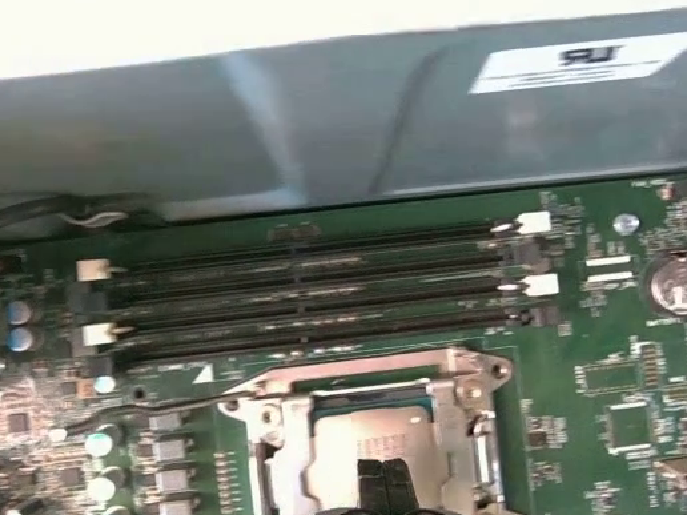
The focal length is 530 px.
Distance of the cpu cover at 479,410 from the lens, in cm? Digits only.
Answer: 17.7
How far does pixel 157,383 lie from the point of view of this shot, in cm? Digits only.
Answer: 18.1
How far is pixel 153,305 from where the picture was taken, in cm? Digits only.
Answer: 18.1
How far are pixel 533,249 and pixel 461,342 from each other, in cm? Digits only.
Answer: 4.0
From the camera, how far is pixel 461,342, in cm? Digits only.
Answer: 18.3
